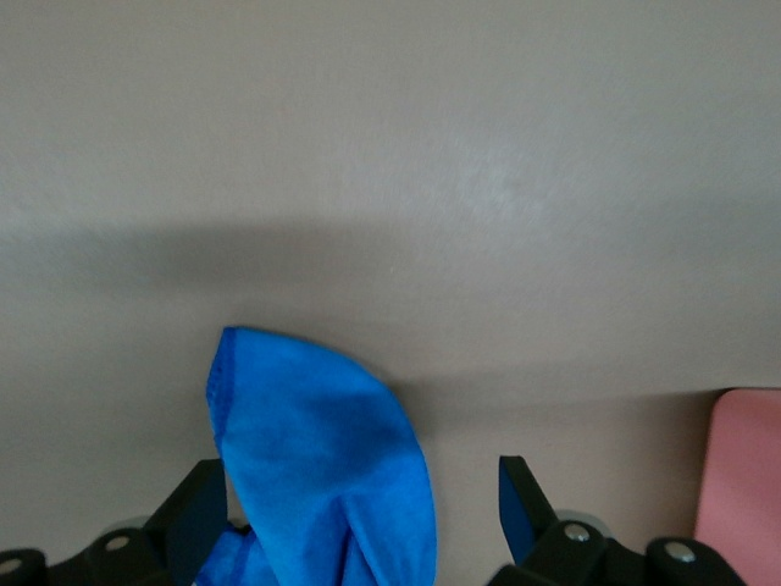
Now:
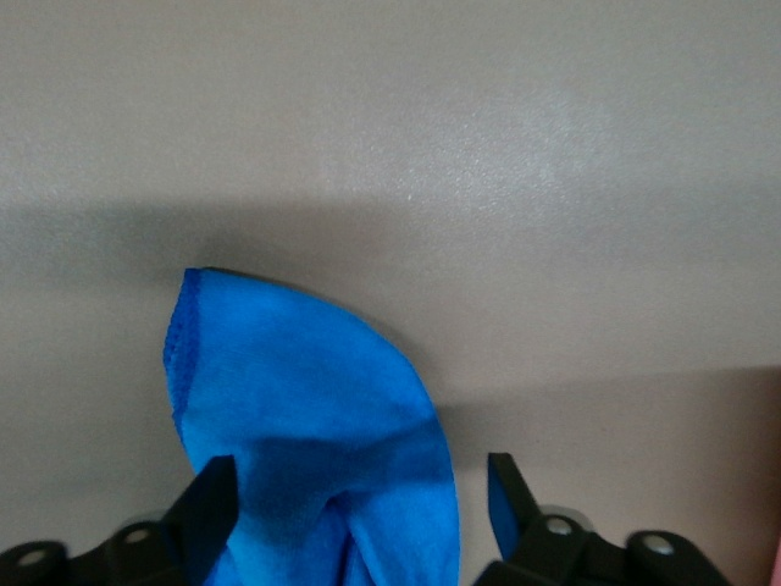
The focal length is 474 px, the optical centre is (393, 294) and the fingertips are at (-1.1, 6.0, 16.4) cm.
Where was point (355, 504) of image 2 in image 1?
[353, 504]
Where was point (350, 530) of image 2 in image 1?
[350, 524]
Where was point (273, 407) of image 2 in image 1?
[291, 431]
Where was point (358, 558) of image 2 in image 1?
[355, 546]
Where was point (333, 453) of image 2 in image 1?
[336, 465]
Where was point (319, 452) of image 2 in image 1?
[325, 464]
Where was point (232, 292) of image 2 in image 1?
[259, 345]
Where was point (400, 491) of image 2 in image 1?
[388, 494]
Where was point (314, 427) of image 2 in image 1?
[321, 446]
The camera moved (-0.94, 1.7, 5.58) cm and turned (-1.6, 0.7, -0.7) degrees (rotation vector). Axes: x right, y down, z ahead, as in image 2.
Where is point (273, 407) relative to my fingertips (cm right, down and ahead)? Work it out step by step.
In image 1: (291, 431)
Lens distortion: small
With the camera's turn undone = (291, 431) rotated by (1.6, -0.7, 0.7) degrees = (284, 416)
Parallax in x = 284 - 273 = 11 px
Pixels from centre = 284 - 393 = -109 px
Depth = (focal length * move right - pixels from centre * move ahead) / parallax = (474 * (-0.94) - (-109) * 5.58) / 11 = (-445.56 - (-608.22)) / 11 = 162.66 / 11 = 14.8 cm
Right of the camera = (x - centre x) * depth / focal length = (273 - 393) * 14.8 / 474 = -3.7 cm
Down from the camera = (y - centre y) * depth / focal length = (407 - 294) * 14.8 / 474 = 3.5 cm
From the fingertips = (right, down, depth) - fingertips = (-3.7, 3.5, 14.8) - (-1.1, 6.0, 16.4) = (-2.6, -2.5, -1.6) cm
Between the fingers? no
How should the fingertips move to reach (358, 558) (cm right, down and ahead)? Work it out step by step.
In image 1: (355, 546)
Lens distortion: small
With the camera's turn undone = (355, 546) rotated by (1.6, -0.7, 0.7) degrees = (347, 529)
Parallax in y = 529 - 558 = -29 px
Pixels from centre = 529 - 294 = 235 px
Depth = (focal length * move down - pixels from centre * move ahead) / parallax = (474 * 1.7 - 235 * 5.58) / (-29) = (805.8 - 1311.3) / (-29) = -505.5 / (-29) = 17.4 cm
Right of the camera = (x - centre x) * depth / focal length = (358 - 393) * 17.4 / 474 = -1.3 cm
Down from the camera = (y - centre y) * depth / focal length = (558 - 294) * 17.4 / 474 = 9.7 cm
From the fingertips = (right, down, depth) - fingertips = (-1.3, 9.7, 17.4) - (-1.1, 6.0, 16.4) = (-0.2, 3.7, 1.0) cm
Between the fingers? no
